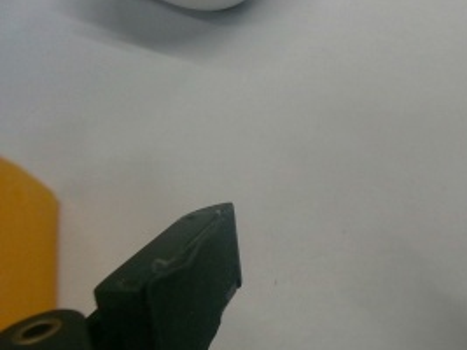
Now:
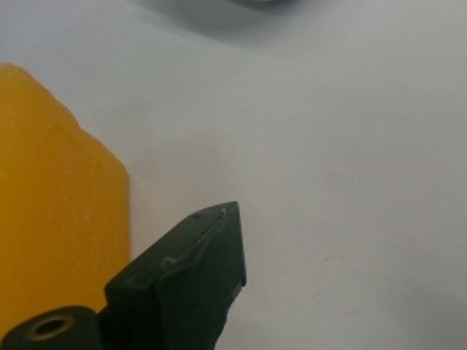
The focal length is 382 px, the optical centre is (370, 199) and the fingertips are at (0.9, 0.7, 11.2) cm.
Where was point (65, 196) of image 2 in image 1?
out of view
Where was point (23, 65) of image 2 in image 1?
out of view
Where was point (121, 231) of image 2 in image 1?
[48, 260]
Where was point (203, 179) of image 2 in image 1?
[145, 200]
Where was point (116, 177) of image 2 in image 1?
[40, 204]
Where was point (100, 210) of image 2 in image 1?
[17, 239]
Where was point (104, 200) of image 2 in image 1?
[23, 227]
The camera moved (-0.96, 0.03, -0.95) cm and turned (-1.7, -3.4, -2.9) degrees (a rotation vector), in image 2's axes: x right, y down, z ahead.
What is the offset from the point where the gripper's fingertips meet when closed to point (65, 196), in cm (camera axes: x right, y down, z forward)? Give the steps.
In image 1: out of view, so can't triangulate
Depth ~ 12.9 cm
Right of the camera = (x - centre x) * depth / focal length = (65 - 370) * 12.9 / 382 = -10.3 cm
Down from the camera = (y - centre y) * depth / focal length = (196 - 199) * 12.9 / 382 = -0.1 cm
Offset = (right, down, depth) - fingertips = (-10.3, -0.1, 12.9) - (0.9, 0.7, 11.2) = (-11.2, -0.8, 1.7) cm
Between the fingers? no
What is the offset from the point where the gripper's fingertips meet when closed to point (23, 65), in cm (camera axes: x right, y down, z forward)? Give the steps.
In image 1: out of view, so can't triangulate
Depth ~ 22.8 cm
Right of the camera ~ -20.9 cm
Down from the camera ~ -8.0 cm
Offset = (right, down, depth) - fingertips = (-20.9, -8.0, 22.8) - (0.9, 0.7, 11.2) = (-21.8, -8.7, 11.6) cm
Between the fingers? no
